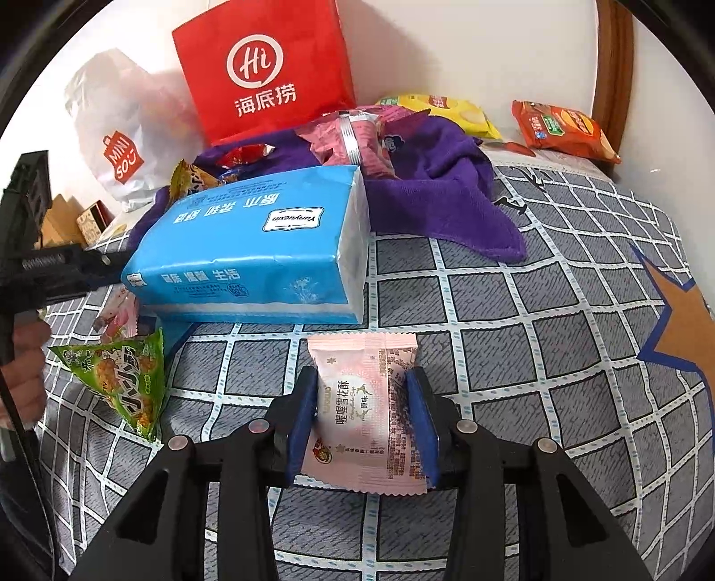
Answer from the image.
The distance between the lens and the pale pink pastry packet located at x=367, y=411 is 3.9 in.
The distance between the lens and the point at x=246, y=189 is 5.8 in.
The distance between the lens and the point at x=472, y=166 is 7.2 in.
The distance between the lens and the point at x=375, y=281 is 6.5 in.
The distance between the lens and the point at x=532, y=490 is 2.0 in.
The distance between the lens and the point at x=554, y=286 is 5.6 in.
